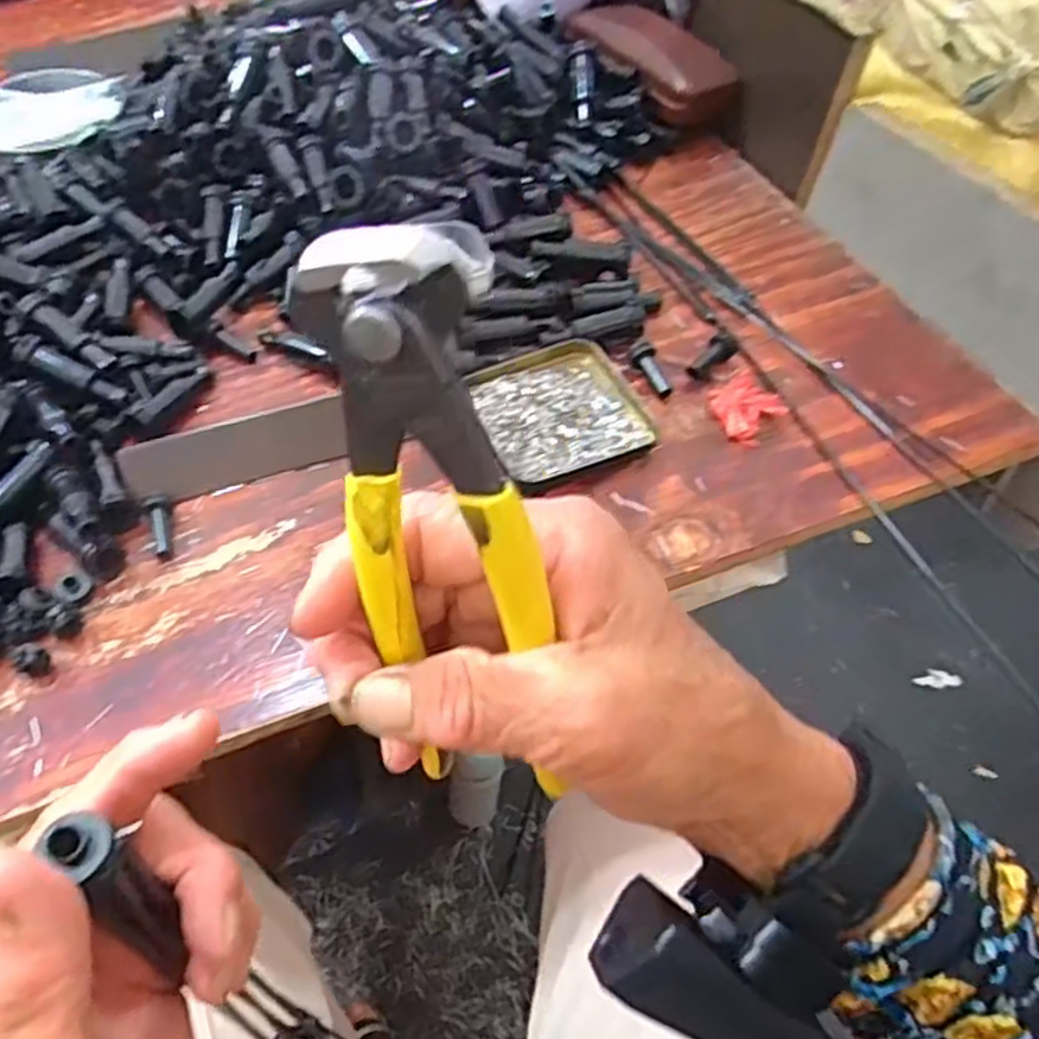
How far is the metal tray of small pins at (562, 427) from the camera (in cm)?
50.6
